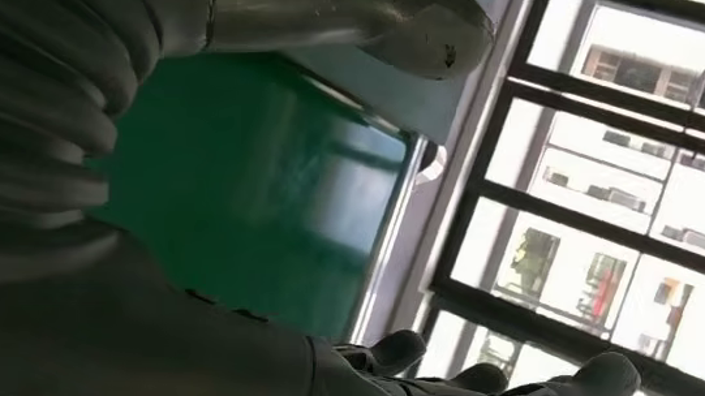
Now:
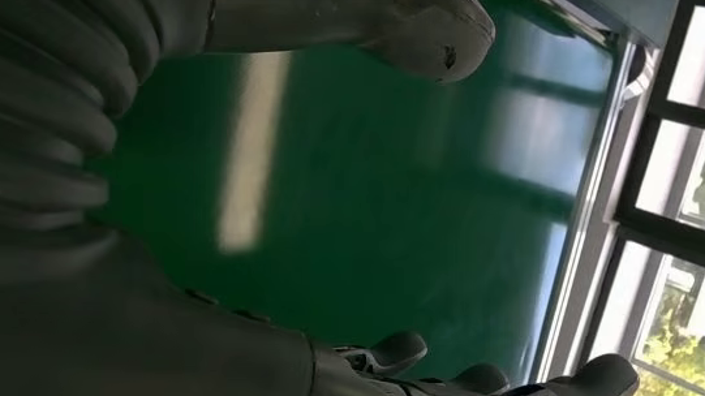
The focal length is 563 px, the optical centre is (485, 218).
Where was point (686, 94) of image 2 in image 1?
[507, 173]
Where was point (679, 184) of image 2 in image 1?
[495, 259]
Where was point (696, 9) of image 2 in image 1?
[514, 101]
